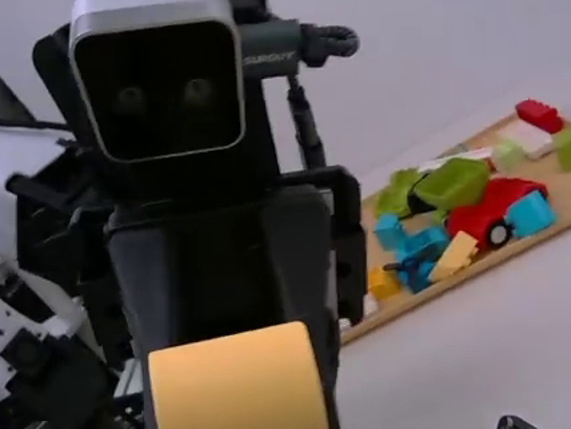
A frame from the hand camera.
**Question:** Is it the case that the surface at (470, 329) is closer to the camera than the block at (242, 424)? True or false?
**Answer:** false

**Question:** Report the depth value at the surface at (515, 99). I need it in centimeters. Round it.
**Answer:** about 78 cm

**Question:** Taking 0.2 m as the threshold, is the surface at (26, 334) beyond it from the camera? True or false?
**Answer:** true

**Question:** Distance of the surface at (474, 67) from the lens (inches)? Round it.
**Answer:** about 32 in

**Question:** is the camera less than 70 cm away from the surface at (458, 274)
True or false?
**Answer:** true

